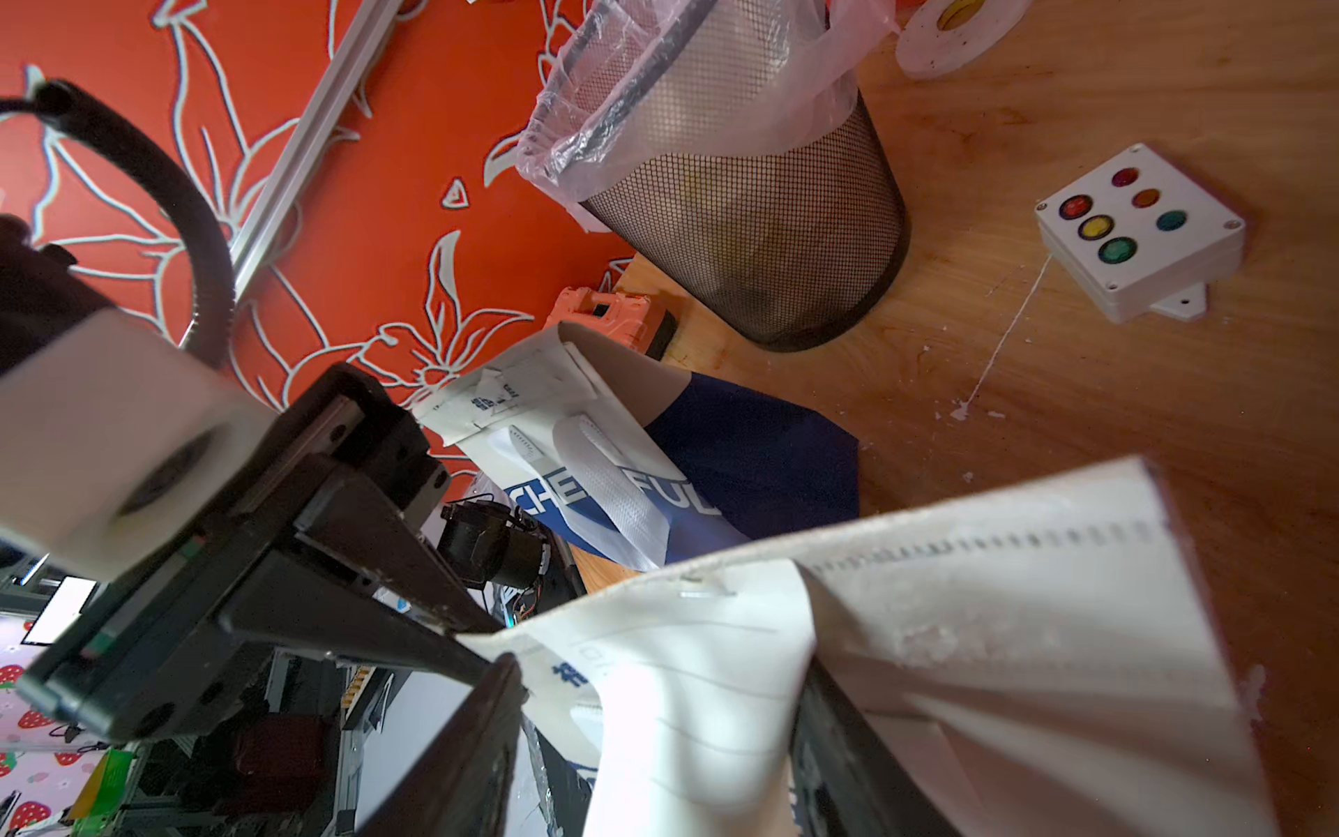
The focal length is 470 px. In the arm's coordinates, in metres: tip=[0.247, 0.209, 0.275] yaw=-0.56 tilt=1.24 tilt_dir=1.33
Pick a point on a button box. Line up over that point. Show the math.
Button box: at (1138, 231)
Where the gripper would land: (658, 675)
Gap right in the image ≈ 0.169 m
Gap up in the image ≈ 0.219 m
Image right, in the arm's axes = (cos(yaw), sin(yaw)) = (cos(-0.56), sin(-0.56)) = (0.847, -0.531)
Image up, in the arm's axes = (-sin(yaw), cos(yaw)) = (0.531, 0.847)
Move = gap right × image right + gap up × image up = 0.169 × (0.847, -0.531) + 0.219 × (0.531, 0.847) = (0.259, 0.096) m
New position = tip + move = (0.247, 0.209) + (0.259, 0.096) = (0.506, 0.305) m
Distance to move = √(0.259² + 0.096²) = 0.276 m
Lined up already (within 0.02 m)? 0.276 ≥ 0.02, so no
